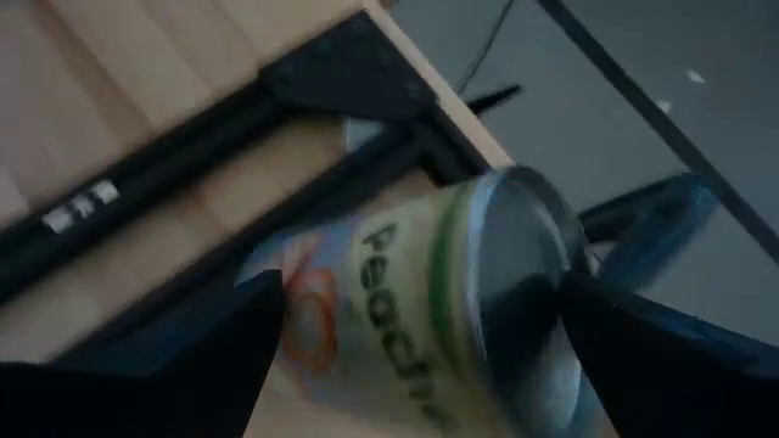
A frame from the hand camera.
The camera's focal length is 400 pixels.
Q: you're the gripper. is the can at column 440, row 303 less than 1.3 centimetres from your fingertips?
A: No.
